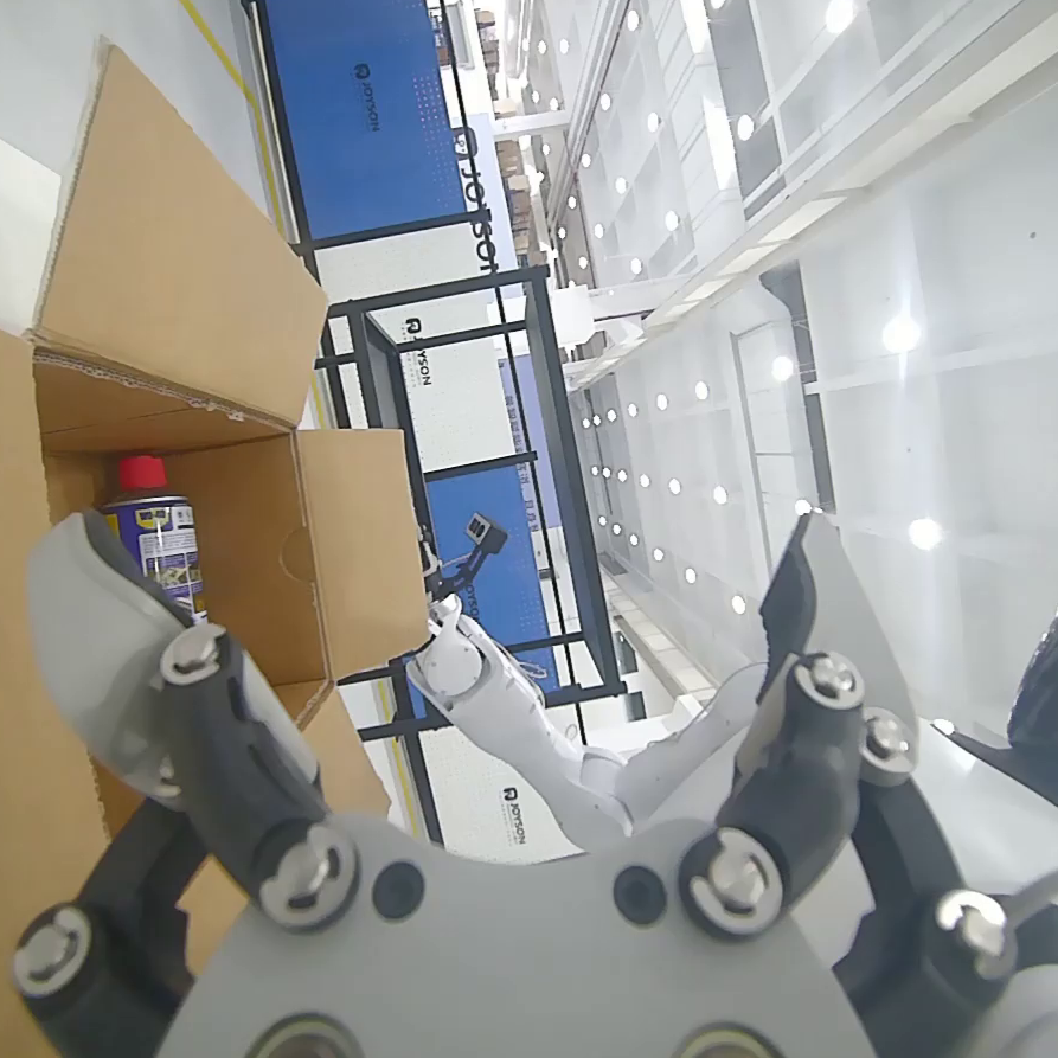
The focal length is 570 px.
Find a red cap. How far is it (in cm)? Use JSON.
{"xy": [134, 470], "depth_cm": 43.2}
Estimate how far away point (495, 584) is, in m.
3.365
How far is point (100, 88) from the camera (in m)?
0.202
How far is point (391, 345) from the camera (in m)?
1.283
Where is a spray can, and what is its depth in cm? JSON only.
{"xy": [151, 519], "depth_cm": 42.6}
